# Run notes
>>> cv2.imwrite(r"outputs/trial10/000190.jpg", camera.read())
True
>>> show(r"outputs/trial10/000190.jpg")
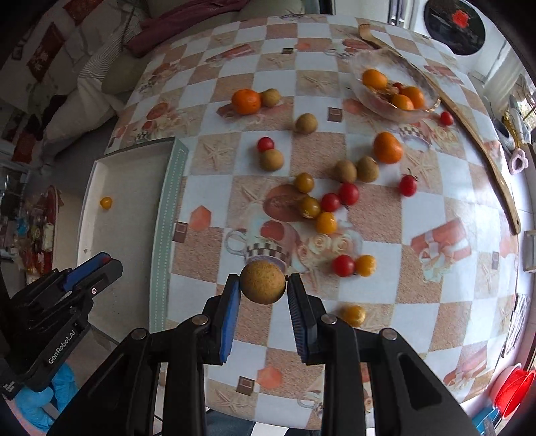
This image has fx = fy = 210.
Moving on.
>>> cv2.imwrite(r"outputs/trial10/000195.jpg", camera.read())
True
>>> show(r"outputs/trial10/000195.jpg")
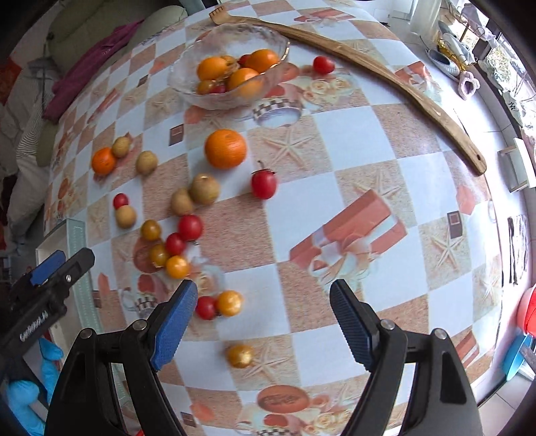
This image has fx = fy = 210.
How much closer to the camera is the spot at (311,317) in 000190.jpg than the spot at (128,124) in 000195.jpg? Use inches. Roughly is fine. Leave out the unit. 6
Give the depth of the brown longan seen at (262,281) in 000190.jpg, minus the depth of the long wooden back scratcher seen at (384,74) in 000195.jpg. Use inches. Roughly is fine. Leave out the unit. -2
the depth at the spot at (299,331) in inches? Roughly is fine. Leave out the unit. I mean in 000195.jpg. 6
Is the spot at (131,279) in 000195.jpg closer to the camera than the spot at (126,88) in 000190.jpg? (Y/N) Y
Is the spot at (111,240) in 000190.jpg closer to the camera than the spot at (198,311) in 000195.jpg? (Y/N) N
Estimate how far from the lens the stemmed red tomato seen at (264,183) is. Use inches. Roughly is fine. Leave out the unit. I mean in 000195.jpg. 6
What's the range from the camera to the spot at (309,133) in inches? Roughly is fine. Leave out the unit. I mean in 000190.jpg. 9
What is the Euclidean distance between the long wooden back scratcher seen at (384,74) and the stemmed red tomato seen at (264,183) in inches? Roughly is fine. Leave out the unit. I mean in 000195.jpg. 8
